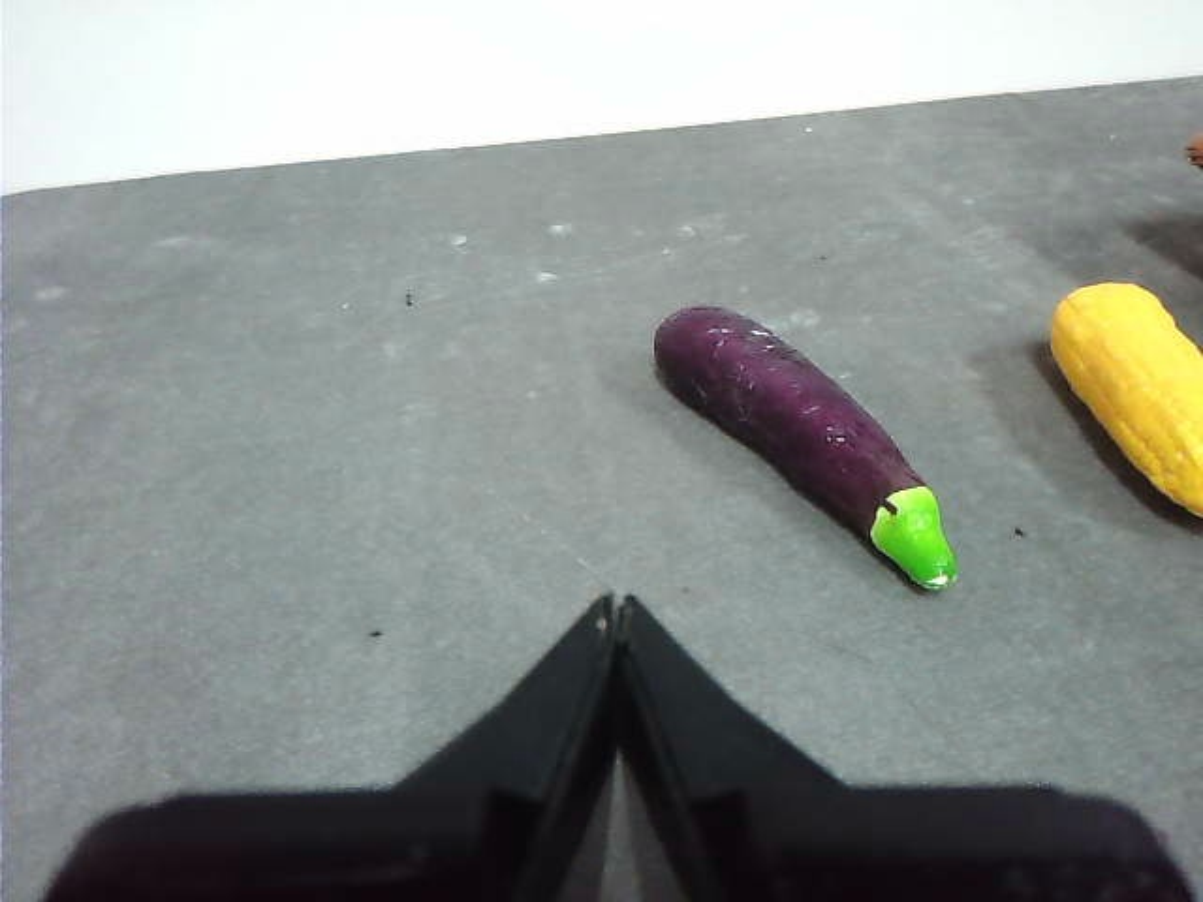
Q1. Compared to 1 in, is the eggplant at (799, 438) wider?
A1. Yes

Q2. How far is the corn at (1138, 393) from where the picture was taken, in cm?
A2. 30.8 cm from the camera.

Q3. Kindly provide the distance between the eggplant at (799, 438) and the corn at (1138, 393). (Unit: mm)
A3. 122 mm

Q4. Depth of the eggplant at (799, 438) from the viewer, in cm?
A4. Close to 30.7 cm.

